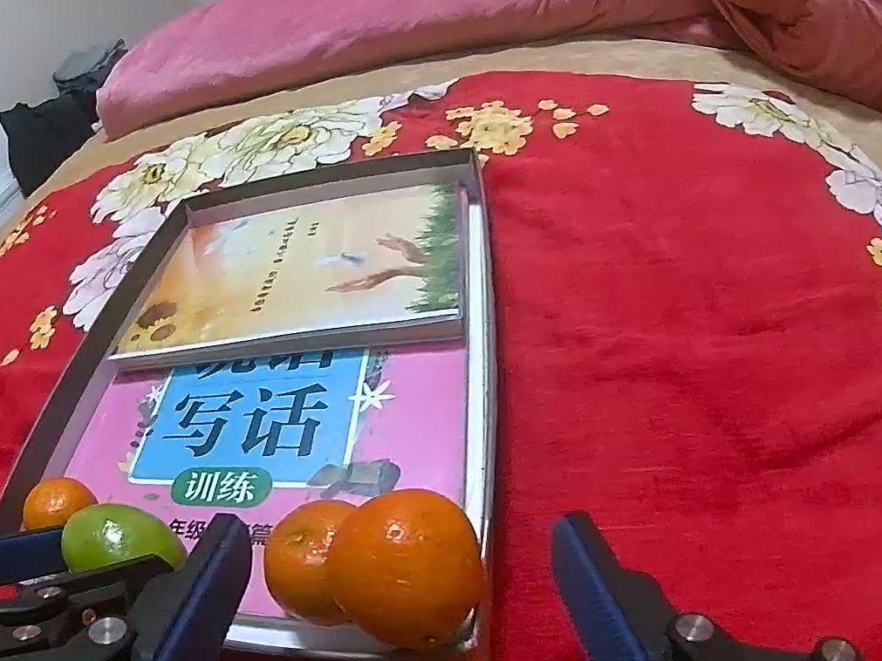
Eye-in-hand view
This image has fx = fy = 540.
Does moving the green fruit seen at x=107, y=532 to the image centre require increasing its x-coordinate?

Yes

For a person standing where the camera is and facing the same way, which hand, right or left, is farther from the green fruit seen at x=107, y=532?

Right

